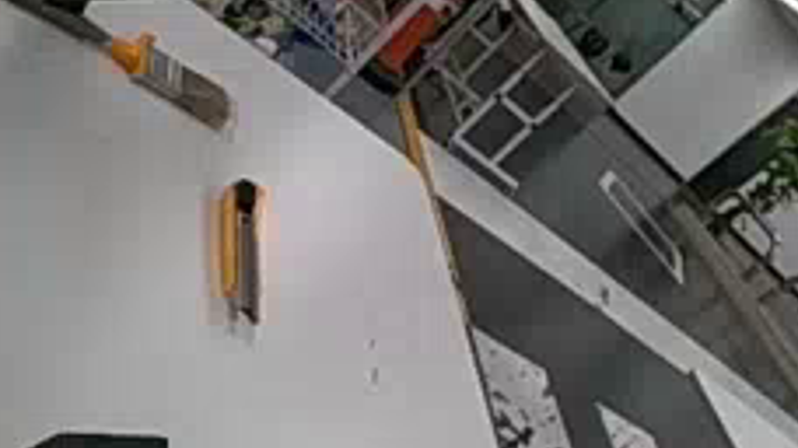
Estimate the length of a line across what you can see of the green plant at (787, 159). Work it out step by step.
Actual span ≈ 72.6 cm
Opposite edges: (781, 125), (795, 201)
Apparent span = √((795 − 781)² + (201 − 125)²) = 77 px
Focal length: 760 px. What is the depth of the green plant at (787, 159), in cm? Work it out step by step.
Distance from the camera = focal length × actual span ÷ apparent span = 760 × 72.6 ÷ 77 = 716.6 cm
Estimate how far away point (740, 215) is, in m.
7.200
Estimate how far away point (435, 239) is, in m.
0.866
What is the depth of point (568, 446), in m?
2.516
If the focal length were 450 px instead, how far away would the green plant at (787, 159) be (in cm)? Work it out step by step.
Distance from the camera = focal length × actual span ÷ apparent span = 450 × 72.6 ÷ 77 = 424.3 cm
